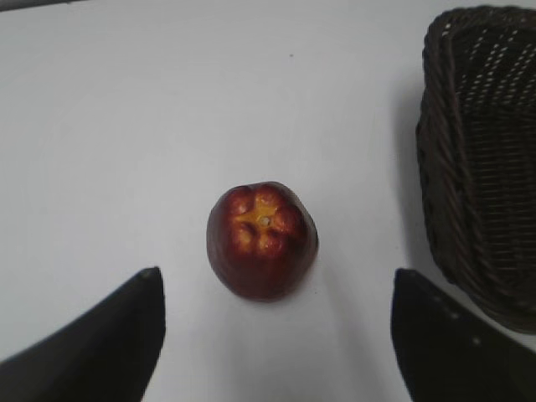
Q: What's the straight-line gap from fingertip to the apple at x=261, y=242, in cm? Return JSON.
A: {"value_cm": 10.9}
